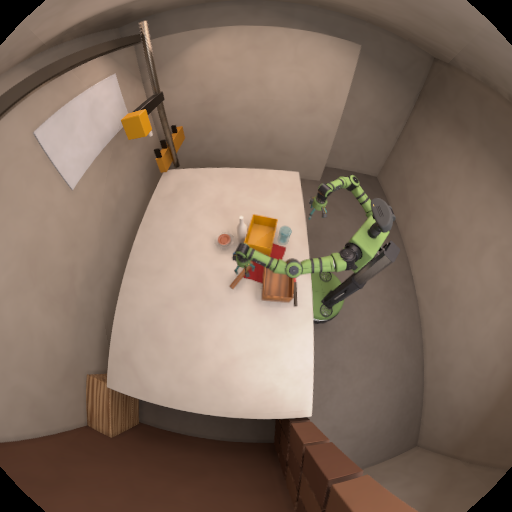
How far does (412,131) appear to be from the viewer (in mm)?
1949

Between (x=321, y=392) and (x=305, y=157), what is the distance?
2.987 meters

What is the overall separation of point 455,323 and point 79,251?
3801 mm

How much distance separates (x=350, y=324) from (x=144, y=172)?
308.2 centimetres

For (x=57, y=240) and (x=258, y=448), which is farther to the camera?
(x=258, y=448)

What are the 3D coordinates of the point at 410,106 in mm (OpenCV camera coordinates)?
(2343, -2267, 1756)

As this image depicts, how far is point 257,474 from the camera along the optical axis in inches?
32.40

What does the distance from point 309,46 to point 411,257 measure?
118.16 inches

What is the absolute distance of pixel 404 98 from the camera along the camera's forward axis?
66.19 inches

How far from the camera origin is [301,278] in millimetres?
1431

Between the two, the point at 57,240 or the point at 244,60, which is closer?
the point at 57,240

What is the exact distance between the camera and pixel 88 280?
1313mm

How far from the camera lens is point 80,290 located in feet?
3.947

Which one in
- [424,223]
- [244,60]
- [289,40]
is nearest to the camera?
[289,40]

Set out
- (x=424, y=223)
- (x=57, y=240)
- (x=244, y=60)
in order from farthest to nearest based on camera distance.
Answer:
1. (x=424, y=223)
2. (x=244, y=60)
3. (x=57, y=240)

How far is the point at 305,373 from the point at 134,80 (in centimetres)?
322.1

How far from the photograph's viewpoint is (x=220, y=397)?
1.040 metres

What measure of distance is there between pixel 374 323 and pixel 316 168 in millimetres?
2319

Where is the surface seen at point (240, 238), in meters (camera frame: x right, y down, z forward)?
(-0.115, -0.130, 1.473)

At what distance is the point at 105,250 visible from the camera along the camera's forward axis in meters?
1.556

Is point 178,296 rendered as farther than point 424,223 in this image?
No

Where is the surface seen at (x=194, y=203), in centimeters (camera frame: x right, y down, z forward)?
(-56.2, -47.9, 172.2)

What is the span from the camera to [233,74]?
1.546 m
